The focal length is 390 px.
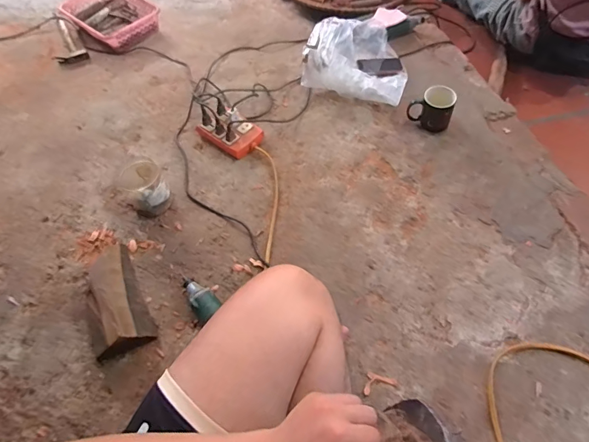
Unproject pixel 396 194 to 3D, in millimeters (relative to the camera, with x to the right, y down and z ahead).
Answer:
(251, -66, 949)

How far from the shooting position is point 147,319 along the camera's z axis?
822 millimetres

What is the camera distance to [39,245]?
35.72 inches

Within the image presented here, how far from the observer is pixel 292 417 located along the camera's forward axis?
0.428m

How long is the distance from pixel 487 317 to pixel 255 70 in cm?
95.9

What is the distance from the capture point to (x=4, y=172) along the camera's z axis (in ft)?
3.364

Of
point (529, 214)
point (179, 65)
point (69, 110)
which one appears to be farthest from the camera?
point (179, 65)

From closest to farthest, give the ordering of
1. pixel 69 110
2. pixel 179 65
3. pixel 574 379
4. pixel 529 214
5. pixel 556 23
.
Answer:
pixel 574 379 → pixel 529 214 → pixel 556 23 → pixel 69 110 → pixel 179 65

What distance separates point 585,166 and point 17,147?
1533mm

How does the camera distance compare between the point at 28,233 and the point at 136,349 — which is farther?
the point at 28,233

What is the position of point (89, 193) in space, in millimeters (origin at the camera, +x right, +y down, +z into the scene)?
(-504, -72, 1000)

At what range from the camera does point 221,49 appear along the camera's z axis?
1.304 metres

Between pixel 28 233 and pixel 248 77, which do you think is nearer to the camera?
pixel 28 233

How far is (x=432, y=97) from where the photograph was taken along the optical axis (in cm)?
96.6

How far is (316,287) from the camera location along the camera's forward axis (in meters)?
0.618

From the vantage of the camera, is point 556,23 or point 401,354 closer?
point 401,354

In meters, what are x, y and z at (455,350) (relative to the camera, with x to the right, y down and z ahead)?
(0.308, 0.243, 0.760)

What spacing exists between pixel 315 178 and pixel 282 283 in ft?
1.480

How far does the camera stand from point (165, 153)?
105.9 cm

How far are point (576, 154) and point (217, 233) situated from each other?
98.5 centimetres

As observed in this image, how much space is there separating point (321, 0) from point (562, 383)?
1.258 meters

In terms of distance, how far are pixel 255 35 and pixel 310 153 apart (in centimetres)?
59.1

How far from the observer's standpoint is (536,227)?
0.853 m
